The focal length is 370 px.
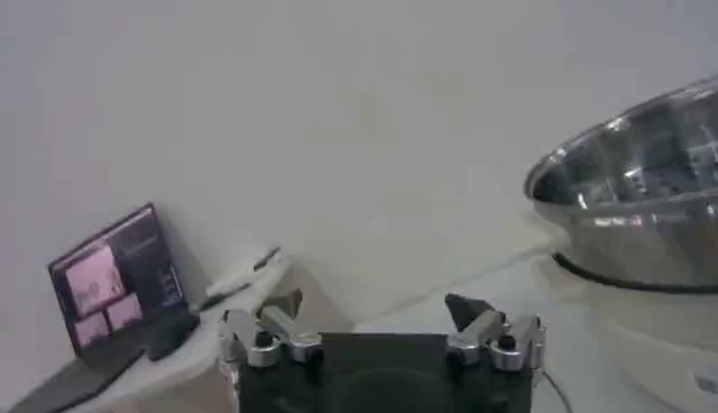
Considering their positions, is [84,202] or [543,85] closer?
[543,85]

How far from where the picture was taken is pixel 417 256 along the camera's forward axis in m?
0.76

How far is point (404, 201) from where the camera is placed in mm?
730

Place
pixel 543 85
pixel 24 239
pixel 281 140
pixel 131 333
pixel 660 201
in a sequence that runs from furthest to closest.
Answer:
1. pixel 24 239
2. pixel 131 333
3. pixel 281 140
4. pixel 543 85
5. pixel 660 201

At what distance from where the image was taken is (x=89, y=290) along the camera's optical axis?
2.874 feet

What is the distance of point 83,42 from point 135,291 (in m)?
0.54

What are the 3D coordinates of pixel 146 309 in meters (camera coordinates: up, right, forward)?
(-0.228, -0.470, 0.823)

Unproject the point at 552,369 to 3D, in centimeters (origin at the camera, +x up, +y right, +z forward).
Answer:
(-19.9, 24.0, 45.0)

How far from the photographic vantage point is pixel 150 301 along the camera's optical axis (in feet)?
2.68

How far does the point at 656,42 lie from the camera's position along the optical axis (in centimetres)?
56.4

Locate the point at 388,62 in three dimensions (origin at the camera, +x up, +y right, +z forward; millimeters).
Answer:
(260, 58, 664)

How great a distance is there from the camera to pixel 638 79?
1.916ft

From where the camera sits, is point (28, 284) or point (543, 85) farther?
point (28, 284)

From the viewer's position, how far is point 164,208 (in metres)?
0.83

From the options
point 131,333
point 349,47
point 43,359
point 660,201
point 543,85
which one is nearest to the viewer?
point 660,201

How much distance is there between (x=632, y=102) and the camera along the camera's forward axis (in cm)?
59.6

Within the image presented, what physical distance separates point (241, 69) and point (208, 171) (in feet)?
0.74

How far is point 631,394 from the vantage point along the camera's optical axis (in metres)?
0.37

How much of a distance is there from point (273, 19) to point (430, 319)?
630mm

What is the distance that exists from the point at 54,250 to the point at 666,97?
123.4 centimetres

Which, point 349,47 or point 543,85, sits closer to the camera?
point 543,85

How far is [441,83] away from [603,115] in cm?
27.2

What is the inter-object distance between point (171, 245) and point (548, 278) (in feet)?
2.56
